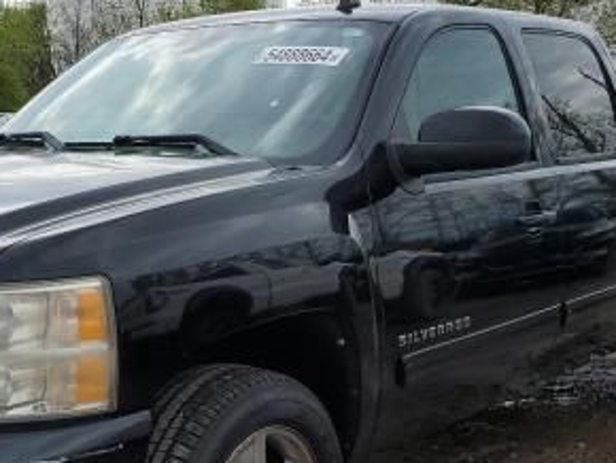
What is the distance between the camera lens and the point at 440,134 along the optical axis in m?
3.33

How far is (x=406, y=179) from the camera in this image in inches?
133

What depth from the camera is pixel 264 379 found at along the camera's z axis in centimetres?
278

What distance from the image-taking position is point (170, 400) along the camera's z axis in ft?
8.46

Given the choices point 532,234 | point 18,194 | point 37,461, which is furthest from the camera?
point 532,234

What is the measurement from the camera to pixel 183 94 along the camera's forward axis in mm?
3708

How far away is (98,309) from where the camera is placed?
92.4 inches

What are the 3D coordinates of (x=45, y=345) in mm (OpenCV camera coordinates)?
(-565, 243, 2271)

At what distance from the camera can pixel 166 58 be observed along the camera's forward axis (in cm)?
400

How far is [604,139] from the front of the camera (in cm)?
479

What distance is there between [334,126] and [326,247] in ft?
1.60

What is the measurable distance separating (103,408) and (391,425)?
129 centimetres

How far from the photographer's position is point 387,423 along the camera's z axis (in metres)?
3.36

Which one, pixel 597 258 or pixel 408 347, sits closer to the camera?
pixel 408 347

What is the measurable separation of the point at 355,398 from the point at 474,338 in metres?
0.68

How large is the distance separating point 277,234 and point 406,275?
2.01 feet

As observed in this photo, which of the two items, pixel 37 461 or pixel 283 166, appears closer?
pixel 37 461

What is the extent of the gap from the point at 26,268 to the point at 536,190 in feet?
7.50

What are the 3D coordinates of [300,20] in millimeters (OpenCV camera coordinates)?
(-33, -743, 3922)

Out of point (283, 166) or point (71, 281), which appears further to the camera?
point (283, 166)

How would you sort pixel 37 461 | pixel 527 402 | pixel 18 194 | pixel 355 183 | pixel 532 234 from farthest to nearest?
pixel 527 402
pixel 532 234
pixel 355 183
pixel 18 194
pixel 37 461

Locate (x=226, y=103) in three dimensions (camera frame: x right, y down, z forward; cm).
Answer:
(-27, -42, 357)

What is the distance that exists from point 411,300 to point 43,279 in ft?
4.52
